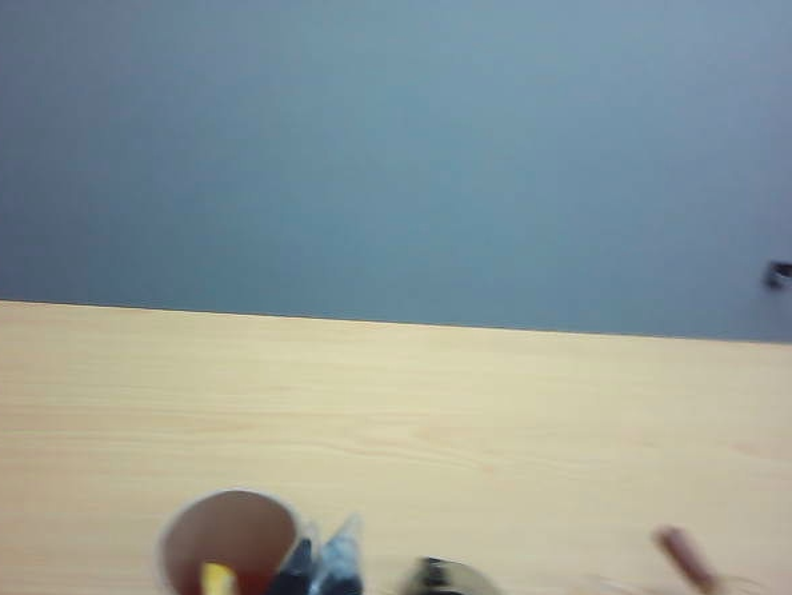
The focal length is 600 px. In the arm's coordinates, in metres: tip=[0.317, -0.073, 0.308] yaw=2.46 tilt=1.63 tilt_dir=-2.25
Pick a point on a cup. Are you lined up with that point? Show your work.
Cup: pixel (246, 530)
Where the gripper would land if lowered straight down: below the image
Gap right in the image ≈ -0.052 m
Gap up in the image ≈ 0.188 m
Image right, in the arm's axes = (cos(yaw), sin(yaw)) = (cos(2.46), sin(2.46)) = (-0.777, 0.630)
Image up, in the arm's axes = (-sin(yaw), cos(yaw)) = (-0.630, -0.777)
Move = gap right × image right + gap up × image up = -0.052 × (-0.777, 0.630) + 0.188 × (-0.630, -0.777) = (-0.078, -0.179) m
Goal = tip + move = (0.317, -0.073) + (-0.078, -0.179) = (0.239, -0.252) m
Distance to move = √((-0.078)² + (-0.179)²) = 0.195 m
Lined up (within 0.02 m)? 0.195 ≥ 0.02, so no
